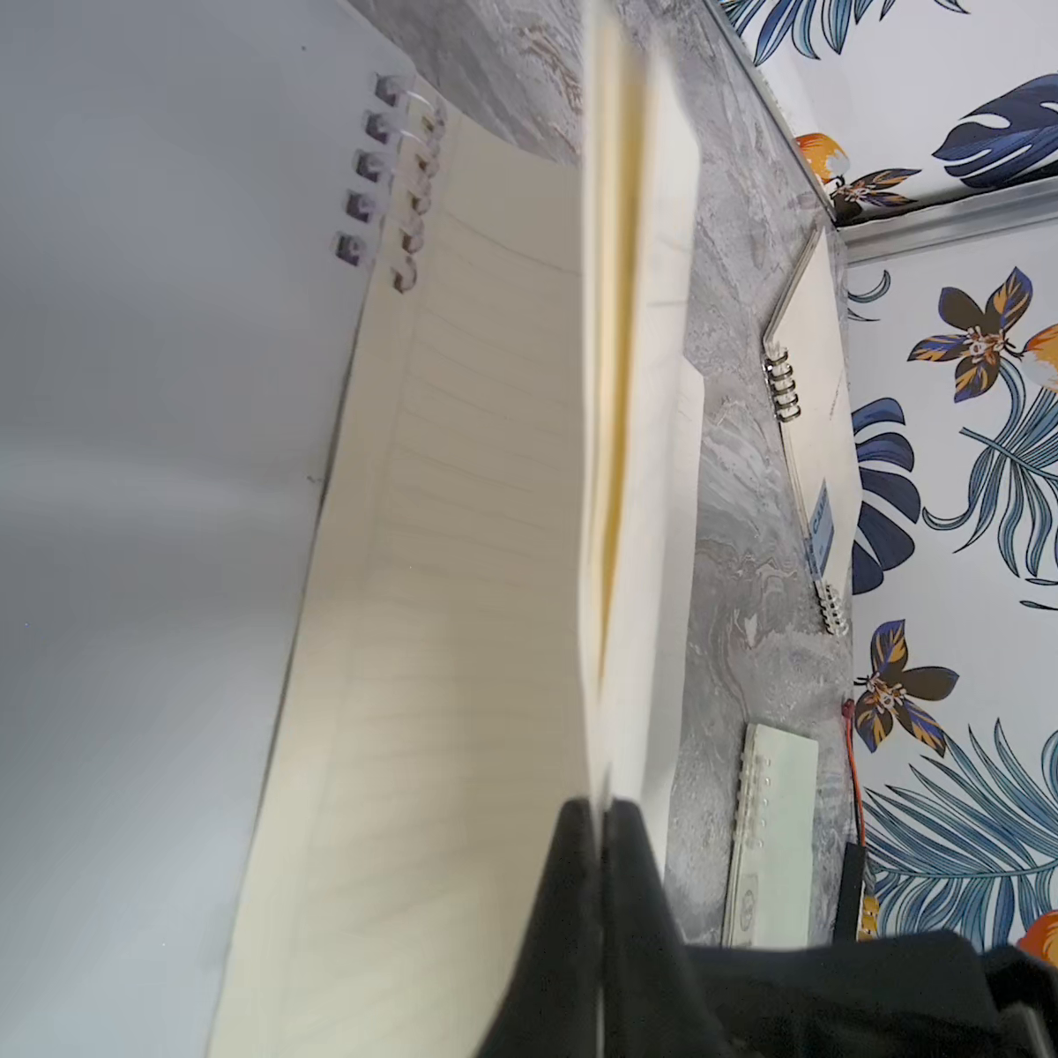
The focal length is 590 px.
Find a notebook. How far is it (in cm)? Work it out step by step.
Pixel: (803, 336)
Edge pixels: (794, 272), (837, 634)
Size in the image = √((837 - 794)² + (634 - 272)²) = 365 px
Actual size ≈ 27.1 cm
Distance from the camera = focal length · actual size / size in the image = 590 · 27.1 / 365 = 43.8 cm
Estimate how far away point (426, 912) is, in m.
0.149
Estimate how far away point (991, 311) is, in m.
0.595
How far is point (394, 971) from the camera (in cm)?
14.2
